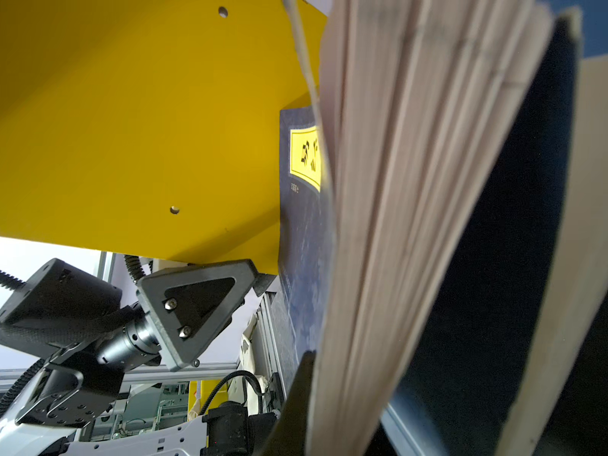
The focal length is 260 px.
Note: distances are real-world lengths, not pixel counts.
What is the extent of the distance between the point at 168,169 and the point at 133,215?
37mm

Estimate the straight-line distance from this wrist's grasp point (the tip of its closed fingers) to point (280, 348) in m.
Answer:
0.567

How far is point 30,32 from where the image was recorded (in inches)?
5.67

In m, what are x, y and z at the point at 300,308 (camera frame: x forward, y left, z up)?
(0.167, 0.001, -0.048)

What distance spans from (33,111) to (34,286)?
0.474 ft

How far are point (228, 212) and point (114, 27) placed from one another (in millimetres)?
121

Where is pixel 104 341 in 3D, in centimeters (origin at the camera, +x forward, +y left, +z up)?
(26.5, 18.8, -10.0)

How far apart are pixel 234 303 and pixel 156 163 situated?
0.106 metres

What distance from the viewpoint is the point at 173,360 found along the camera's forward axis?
195 mm

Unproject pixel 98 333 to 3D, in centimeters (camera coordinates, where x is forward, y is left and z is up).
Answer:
(25.1, 18.3, -8.8)

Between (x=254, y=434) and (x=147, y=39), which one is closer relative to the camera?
(x=147, y=39)

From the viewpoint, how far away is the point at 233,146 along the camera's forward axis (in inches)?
7.69

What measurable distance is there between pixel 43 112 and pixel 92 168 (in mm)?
33

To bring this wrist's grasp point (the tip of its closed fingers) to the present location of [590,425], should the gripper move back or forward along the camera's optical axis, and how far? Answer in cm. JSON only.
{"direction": "back", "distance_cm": 2.8}

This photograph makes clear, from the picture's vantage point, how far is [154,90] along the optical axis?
0.169m

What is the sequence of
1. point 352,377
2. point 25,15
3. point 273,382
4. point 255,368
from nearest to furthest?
point 352,377 < point 25,15 < point 273,382 < point 255,368

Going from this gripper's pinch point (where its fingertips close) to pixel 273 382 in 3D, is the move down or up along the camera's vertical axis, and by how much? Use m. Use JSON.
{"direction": "down", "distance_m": 0.283}

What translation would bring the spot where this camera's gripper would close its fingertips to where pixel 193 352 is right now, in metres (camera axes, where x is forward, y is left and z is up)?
(0.099, 0.085, -0.036)

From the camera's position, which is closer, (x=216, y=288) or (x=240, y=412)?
(x=216, y=288)

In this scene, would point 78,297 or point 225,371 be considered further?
point 225,371

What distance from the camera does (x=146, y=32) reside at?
0.159 metres

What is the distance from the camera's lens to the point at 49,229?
171mm

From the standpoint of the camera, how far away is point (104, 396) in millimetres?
267

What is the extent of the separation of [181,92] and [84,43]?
5.0cm

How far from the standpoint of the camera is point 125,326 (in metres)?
0.259

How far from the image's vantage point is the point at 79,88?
0.157 metres

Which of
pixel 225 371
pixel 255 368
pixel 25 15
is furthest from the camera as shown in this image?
pixel 225 371
